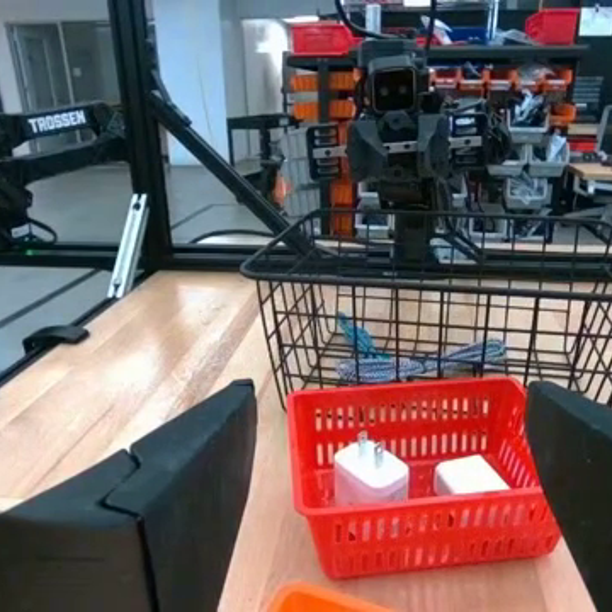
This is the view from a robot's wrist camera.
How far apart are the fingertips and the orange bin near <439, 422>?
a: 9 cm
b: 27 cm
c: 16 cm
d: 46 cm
b
